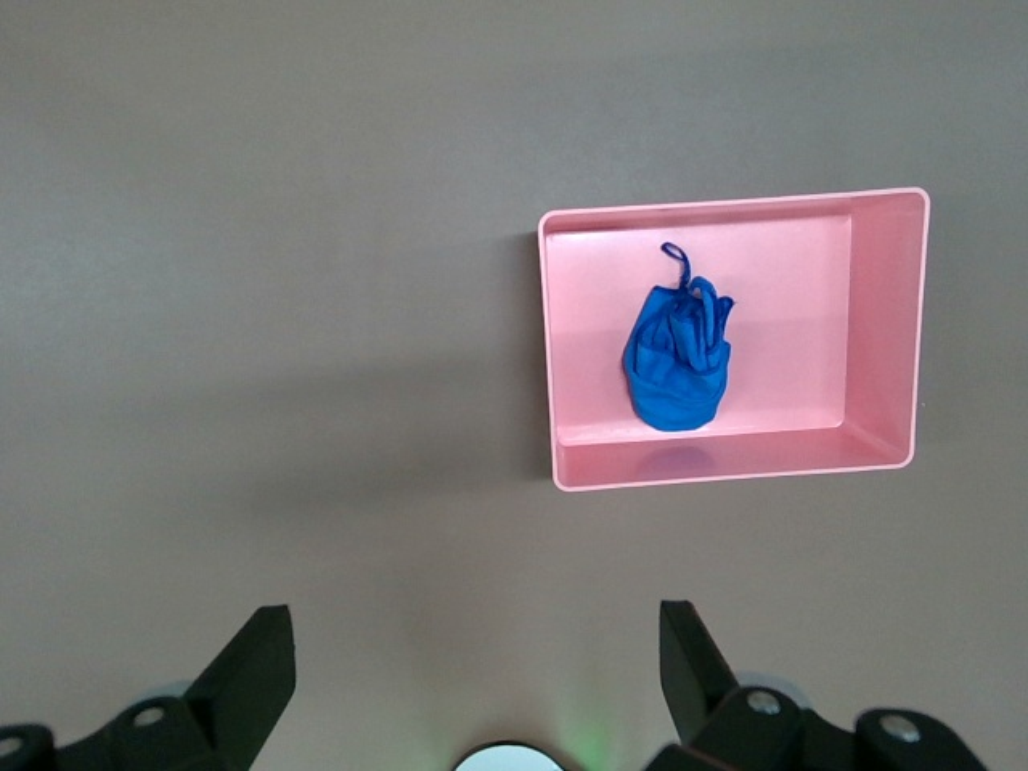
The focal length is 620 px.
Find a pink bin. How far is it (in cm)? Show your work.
Pixel: (823, 272)
Edge pixels: (547, 351), (918, 328)
Span in the image = sqrt((918 - 547)**2 + (351 - 328)**2) = 372 px
Physical span ~ 33.2 cm
Depth = focal length * physical span / span in the image = 620 * 33.2 / 372 = 55.3 cm
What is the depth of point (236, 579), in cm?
67.5
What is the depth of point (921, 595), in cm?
67.9
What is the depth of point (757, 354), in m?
0.624
